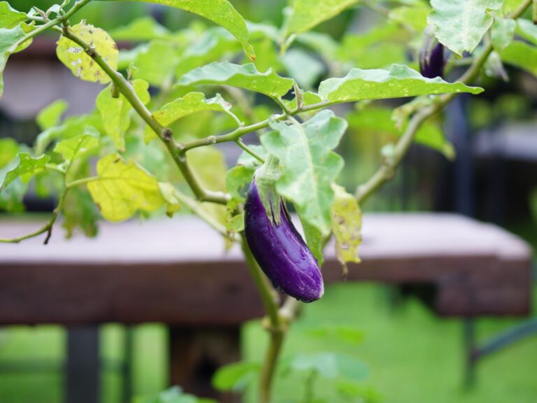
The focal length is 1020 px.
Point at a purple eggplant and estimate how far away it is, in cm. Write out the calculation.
Location: (280, 250)
Edge pixels: (247, 196), (314, 299)
Size in pixels = sqrt((314 - 247)**2 + (299 - 196)**2) = 123 px
True size ~ 9.5 cm
Distance from the camera = focal length * true size / size in pixels = 1020 * 9.5 / 123 = 78.8 cm
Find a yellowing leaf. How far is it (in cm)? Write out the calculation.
Location: (346, 226)
Edge pixels: (342, 187), (346, 272)
Size in pixels = sqrt((346 - 342)**2 + (272 - 187)**2) = 85 px
True size ~ 7.8 cm
Distance from the camera = focal length * true size / size in pixels = 1020 * 7.8 / 85 = 93.6 cm
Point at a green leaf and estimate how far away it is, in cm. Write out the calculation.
Location: (386, 85)
Edge pixels: (319, 87), (481, 88)
Size in pixels = sqrt((481 - 319)**2 + (88 - 87)**2) = 162 px
True size ~ 12.2 cm
Distance from the camera = focal length * true size / size in pixels = 1020 * 12.2 / 162 = 76.8 cm
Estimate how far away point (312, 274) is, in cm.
79.3
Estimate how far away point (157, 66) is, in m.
1.20
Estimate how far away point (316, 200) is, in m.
0.68
